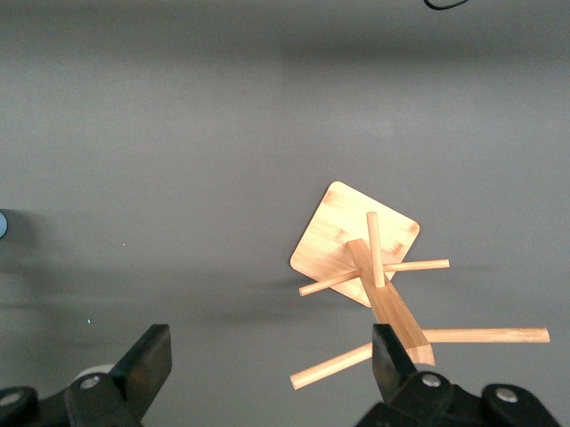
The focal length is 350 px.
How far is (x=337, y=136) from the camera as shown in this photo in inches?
21.69

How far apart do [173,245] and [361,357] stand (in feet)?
1.379

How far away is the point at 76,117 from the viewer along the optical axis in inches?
22.46

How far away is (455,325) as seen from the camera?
0.581 metres

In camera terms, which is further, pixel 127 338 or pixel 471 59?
pixel 127 338

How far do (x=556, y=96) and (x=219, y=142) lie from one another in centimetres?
52.9

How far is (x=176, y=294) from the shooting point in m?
0.600

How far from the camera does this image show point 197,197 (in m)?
0.576

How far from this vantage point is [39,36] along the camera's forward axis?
556 millimetres

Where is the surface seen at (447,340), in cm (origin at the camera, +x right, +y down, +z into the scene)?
(11.7, 9.2, 25.1)

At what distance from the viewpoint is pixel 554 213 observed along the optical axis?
0.547 metres

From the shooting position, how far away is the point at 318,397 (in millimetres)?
611

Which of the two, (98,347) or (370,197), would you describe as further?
(98,347)

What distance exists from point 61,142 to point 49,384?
44.8 centimetres

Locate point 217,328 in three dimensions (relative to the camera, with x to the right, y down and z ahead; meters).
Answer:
(-0.122, 0.200, 0.604)

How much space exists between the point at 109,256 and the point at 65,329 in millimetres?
167

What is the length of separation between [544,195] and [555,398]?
355 millimetres

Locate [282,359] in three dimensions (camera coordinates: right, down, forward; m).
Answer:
(-0.008, 0.256, 0.605)

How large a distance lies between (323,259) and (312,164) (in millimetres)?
157

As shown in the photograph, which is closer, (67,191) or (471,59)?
(471,59)

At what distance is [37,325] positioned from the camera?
2.042 feet
